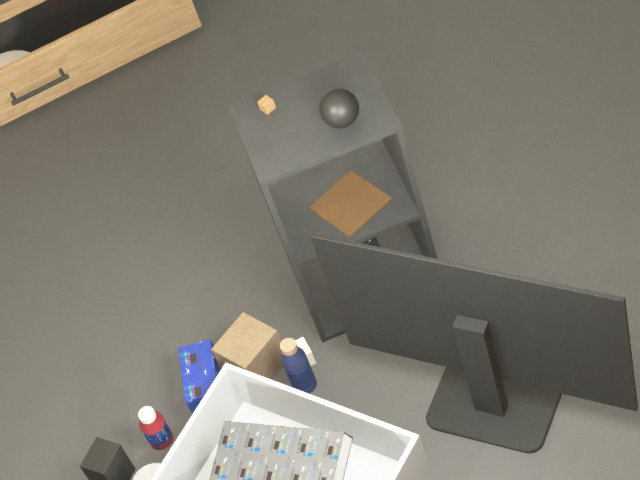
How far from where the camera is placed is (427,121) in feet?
10.791

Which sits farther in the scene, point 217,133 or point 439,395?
point 217,133

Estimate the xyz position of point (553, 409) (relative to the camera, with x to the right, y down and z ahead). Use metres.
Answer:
(0.413, 0.300, 2.806)

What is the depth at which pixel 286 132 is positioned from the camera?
2.690 metres

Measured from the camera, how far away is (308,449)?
2.672 m

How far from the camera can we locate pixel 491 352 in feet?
8.767

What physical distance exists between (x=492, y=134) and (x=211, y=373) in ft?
2.554

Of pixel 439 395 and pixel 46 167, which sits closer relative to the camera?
pixel 439 395

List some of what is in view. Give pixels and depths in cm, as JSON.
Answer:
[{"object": "box", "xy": [107, 462], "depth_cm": 284.3}]

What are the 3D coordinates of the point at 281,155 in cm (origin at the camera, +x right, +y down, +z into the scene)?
(-6.5, -14.2, 266.1)

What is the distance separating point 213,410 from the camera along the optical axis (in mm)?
2875

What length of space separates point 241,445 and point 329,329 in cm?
36.2

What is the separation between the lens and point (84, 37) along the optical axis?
346.9cm

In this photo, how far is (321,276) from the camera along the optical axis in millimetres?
3094

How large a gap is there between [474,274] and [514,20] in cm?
104.3

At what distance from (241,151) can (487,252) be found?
23.97 inches

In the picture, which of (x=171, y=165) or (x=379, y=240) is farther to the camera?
(x=171, y=165)

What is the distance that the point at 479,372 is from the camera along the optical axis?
2.721 metres
